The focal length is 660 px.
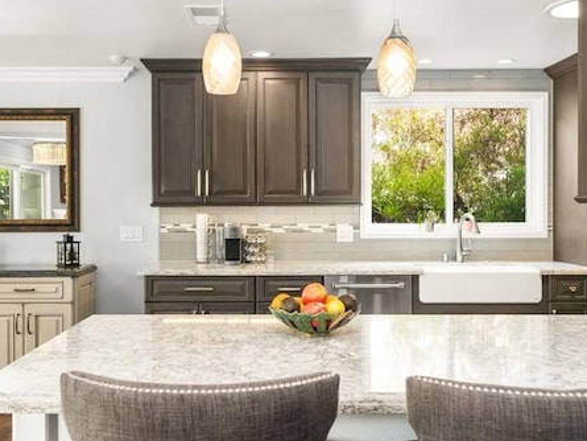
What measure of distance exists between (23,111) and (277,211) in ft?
6.52

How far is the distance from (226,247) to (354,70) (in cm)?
147

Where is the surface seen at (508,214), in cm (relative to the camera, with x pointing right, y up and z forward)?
(158, 4, 492)

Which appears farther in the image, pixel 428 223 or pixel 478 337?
pixel 428 223

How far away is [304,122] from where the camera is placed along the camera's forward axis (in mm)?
4409

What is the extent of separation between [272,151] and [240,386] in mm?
3379

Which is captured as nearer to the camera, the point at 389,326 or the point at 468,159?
the point at 389,326

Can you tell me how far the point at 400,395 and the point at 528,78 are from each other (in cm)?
397

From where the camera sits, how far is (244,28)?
363cm

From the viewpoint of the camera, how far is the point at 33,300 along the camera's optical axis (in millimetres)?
4272

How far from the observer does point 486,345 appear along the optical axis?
1923 mm

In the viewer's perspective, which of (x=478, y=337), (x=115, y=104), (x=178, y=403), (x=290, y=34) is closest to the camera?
(x=178, y=403)

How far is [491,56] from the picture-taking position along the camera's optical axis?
173 inches

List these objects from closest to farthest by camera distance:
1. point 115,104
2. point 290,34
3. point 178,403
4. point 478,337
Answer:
point 178,403 → point 478,337 → point 290,34 → point 115,104

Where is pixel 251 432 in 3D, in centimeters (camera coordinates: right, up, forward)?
(-7, -36, 112)

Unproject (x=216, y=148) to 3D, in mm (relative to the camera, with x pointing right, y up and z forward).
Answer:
(-514, 482, 4399)

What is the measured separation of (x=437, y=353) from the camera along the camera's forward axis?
71.5 inches

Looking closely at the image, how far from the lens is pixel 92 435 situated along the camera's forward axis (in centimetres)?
115

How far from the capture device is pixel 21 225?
4720mm

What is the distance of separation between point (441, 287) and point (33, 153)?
119 inches

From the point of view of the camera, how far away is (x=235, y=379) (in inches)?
60.6

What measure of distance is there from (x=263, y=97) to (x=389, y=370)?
305cm

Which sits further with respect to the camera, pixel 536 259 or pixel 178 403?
pixel 536 259
